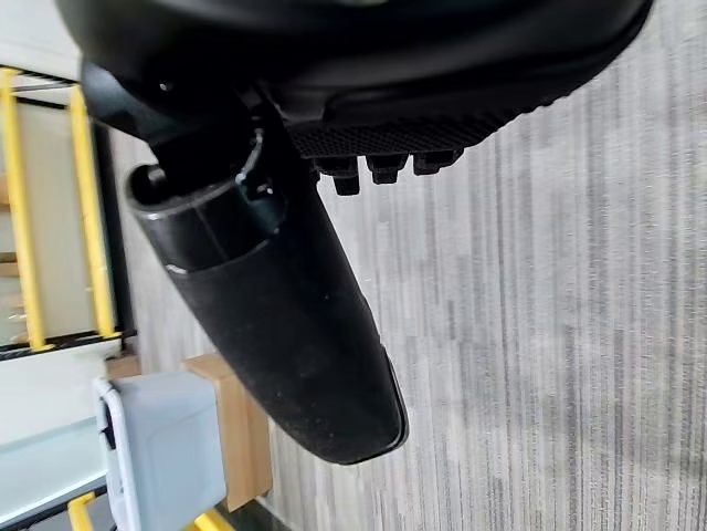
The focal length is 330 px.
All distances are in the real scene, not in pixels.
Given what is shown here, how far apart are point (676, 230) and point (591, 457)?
1.253ft

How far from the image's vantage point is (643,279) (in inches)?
19.63

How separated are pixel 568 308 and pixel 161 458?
3.883ft

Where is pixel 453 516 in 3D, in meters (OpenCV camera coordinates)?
(0.229, 0.543, 0.750)

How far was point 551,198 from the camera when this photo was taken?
1.883 feet

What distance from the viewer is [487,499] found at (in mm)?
690

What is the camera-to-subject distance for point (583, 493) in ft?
1.86

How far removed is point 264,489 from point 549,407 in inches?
44.08

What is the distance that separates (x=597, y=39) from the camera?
47 mm

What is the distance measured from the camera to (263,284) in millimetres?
61

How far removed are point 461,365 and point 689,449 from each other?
35.5cm

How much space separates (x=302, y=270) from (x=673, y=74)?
652mm

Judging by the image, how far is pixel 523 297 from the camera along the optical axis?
61.8 centimetres

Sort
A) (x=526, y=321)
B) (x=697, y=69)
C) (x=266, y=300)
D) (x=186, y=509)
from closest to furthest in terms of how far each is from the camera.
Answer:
(x=266, y=300), (x=697, y=69), (x=526, y=321), (x=186, y=509)

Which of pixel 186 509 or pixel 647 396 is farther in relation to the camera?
pixel 186 509

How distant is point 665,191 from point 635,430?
14.22 inches

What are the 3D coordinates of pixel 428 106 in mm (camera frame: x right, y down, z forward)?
(13, -28, 57)

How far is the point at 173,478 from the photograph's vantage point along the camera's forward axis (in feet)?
3.47

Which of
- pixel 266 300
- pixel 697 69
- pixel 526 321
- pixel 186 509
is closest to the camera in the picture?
pixel 266 300

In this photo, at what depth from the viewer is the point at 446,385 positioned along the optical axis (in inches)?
29.16

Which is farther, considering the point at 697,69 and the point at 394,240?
the point at 394,240

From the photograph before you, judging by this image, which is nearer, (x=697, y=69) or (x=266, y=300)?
(x=266, y=300)

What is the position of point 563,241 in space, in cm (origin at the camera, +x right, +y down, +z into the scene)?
(35.9, -5.5, 56.7)
